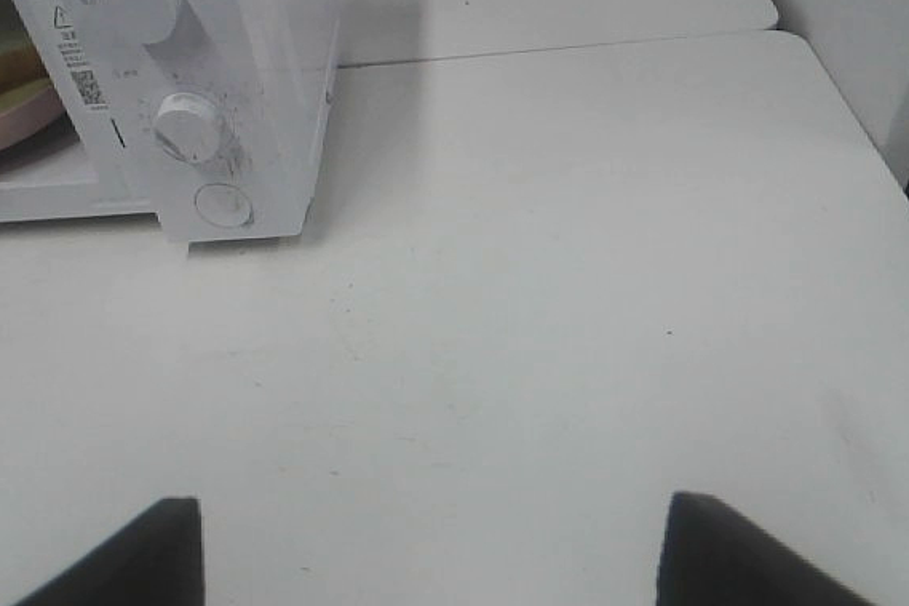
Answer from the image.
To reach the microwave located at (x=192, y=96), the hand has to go left.
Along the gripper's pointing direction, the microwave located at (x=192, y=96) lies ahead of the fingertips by 37.6 centimetres.
